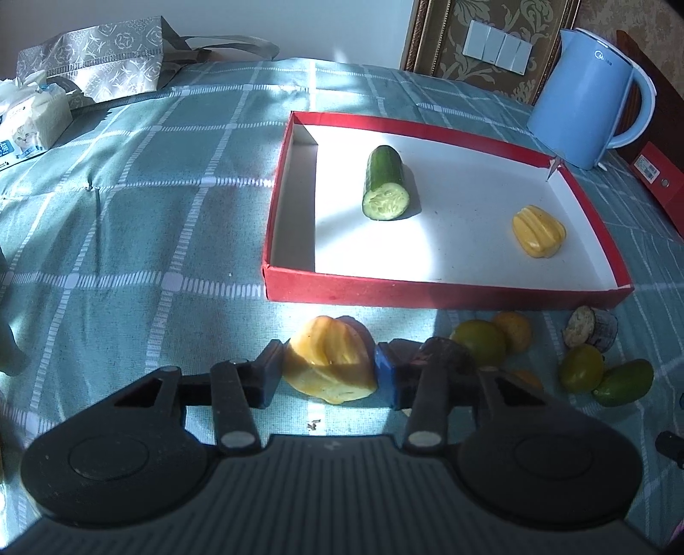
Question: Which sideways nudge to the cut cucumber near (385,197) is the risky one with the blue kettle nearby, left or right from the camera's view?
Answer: right

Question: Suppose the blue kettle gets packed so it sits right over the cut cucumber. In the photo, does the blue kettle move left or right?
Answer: left

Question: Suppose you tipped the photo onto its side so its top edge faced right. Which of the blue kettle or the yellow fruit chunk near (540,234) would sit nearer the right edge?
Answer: the blue kettle

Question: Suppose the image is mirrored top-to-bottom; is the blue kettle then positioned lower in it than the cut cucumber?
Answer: yes

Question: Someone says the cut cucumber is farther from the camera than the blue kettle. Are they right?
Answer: no

